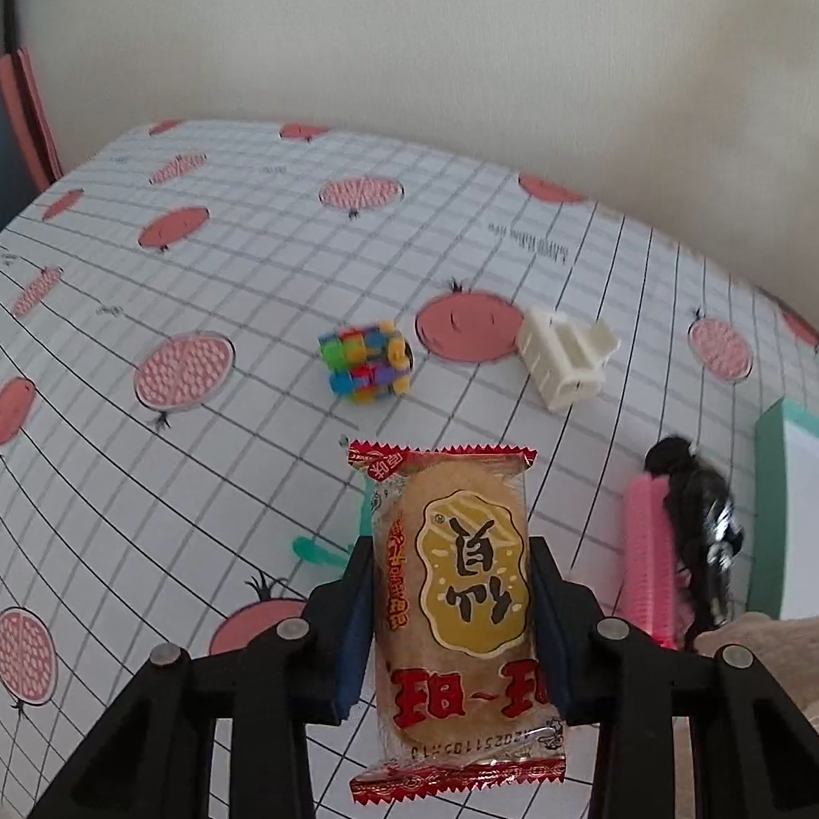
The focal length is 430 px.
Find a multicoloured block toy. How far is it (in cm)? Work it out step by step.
Pixel: (367, 368)
Edge pixels: (329, 373), (412, 350)
Size in the image = √((412 − 329)² + (373 − 350)²) = 86 px
Actual size ≈ 4.3 cm
Distance from the camera = focal length × actual size ÷ size in the image = 430 × 4.3 ÷ 86 = 21.5 cm
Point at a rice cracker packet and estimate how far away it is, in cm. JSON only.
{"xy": [460, 616], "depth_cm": 9.3}
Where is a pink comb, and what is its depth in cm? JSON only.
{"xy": [649, 553], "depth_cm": 18.1}
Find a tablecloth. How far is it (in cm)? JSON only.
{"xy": [169, 294], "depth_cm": 25.6}
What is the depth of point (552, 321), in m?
0.236
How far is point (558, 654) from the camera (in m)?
0.075
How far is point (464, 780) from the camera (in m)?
0.080
